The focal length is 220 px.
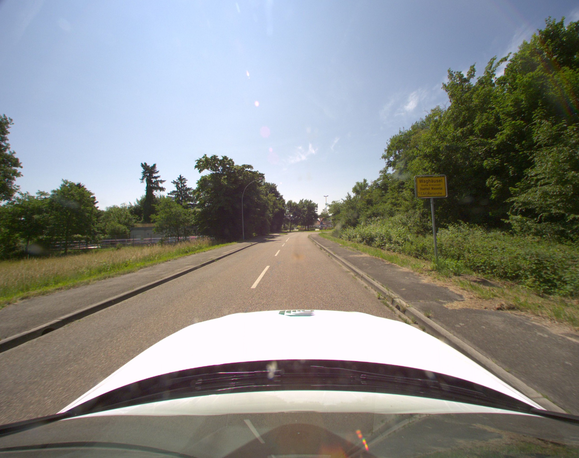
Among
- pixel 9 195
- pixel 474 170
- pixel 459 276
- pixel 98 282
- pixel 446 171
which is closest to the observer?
pixel 459 276

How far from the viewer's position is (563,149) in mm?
9774

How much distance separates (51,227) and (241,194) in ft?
90.9

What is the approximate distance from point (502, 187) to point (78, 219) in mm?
45886

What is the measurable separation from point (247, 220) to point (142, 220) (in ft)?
138

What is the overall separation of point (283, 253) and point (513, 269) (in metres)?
9.38

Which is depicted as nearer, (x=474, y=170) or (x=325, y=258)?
(x=325, y=258)

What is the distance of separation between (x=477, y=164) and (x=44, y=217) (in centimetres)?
4734

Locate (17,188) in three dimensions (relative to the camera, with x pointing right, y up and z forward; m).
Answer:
(-33.48, 4.67, 26.24)

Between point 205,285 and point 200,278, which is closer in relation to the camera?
point 205,285

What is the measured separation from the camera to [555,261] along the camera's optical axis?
576 centimetres

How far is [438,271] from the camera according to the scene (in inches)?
227

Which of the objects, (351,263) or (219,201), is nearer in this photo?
(351,263)

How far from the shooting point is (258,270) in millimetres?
7672

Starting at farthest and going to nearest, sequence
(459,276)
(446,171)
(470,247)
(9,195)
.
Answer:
(9,195) > (446,171) > (470,247) > (459,276)

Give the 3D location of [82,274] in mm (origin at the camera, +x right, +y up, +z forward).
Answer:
(-9102, -1988, 9362)

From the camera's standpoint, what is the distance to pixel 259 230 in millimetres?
49280

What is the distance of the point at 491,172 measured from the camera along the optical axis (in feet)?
47.8

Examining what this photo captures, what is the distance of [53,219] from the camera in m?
28.9

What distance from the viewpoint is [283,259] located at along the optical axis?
33.9 ft

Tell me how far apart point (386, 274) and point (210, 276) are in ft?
18.2

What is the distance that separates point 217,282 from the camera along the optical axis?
6.25 meters

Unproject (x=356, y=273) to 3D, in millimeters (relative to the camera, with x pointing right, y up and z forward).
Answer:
(1989, -1426, 6816)
